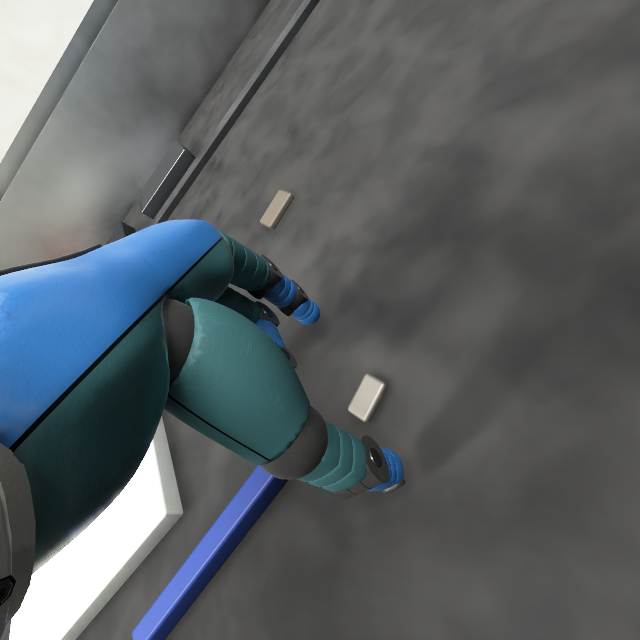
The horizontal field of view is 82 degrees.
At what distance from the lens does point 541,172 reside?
172 mm

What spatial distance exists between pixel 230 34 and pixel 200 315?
61.9cm

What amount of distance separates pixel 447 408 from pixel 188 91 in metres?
0.599

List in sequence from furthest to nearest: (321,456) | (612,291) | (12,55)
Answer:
(12,55) → (612,291) → (321,456)

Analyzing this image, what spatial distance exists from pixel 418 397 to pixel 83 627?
0.299 meters

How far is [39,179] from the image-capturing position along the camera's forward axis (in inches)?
20.53

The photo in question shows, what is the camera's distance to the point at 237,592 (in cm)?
19.4

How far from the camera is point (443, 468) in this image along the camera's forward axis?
5.98 inches

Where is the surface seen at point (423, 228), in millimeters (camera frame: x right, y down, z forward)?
(58, -51, 204)

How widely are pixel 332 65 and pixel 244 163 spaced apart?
0.409ft

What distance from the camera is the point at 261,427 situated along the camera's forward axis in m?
0.090

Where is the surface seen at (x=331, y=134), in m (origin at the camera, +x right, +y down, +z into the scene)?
(0.009, -0.152, 0.298)

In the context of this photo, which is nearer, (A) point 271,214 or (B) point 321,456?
(B) point 321,456

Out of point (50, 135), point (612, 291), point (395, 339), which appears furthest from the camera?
point (50, 135)

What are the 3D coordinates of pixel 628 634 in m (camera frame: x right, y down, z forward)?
(0.088, 0.090, 0.105)

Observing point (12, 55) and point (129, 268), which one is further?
point (12, 55)

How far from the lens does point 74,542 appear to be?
29.2 centimetres

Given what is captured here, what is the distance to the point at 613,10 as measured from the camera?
0.179 metres

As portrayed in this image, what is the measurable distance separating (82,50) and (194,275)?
599mm

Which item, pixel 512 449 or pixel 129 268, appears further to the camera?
pixel 512 449

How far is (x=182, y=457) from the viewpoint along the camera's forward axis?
0.267 m

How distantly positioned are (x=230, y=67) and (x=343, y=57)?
11.28 inches

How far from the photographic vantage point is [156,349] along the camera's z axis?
7.2 cm
